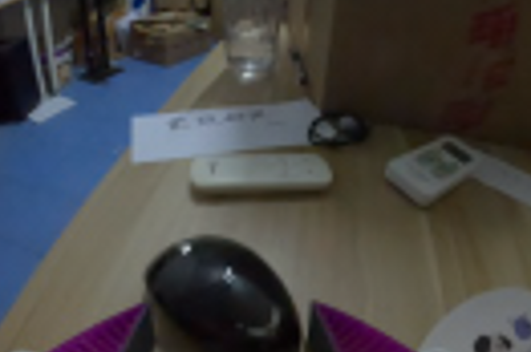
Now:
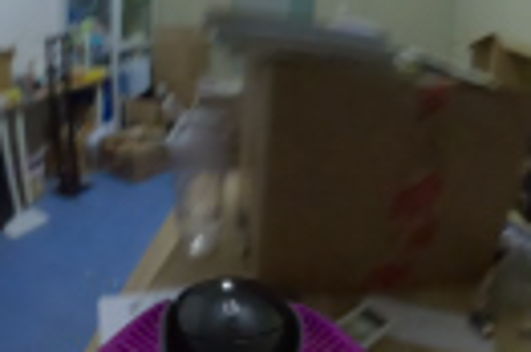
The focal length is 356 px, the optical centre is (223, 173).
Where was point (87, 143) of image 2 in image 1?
[116, 28]
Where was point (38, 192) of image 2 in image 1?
[65, 78]
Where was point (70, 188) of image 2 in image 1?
[99, 72]
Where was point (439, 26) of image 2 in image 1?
out of view
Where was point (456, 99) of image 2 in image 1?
out of view
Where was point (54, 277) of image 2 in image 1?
[81, 157]
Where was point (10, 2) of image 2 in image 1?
out of view
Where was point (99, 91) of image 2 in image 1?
out of view
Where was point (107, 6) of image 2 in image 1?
out of view
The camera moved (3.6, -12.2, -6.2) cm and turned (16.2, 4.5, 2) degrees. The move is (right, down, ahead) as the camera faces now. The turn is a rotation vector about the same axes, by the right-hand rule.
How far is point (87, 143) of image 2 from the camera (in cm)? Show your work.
In image 1: (116, 28)
Lens distortion: too large to triangulate
Depth by eye ≈ 282.8 cm
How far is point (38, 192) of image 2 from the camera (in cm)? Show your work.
In image 1: (65, 78)
Lens distortion: too large to triangulate
Depth by eye ≈ 238.4 cm
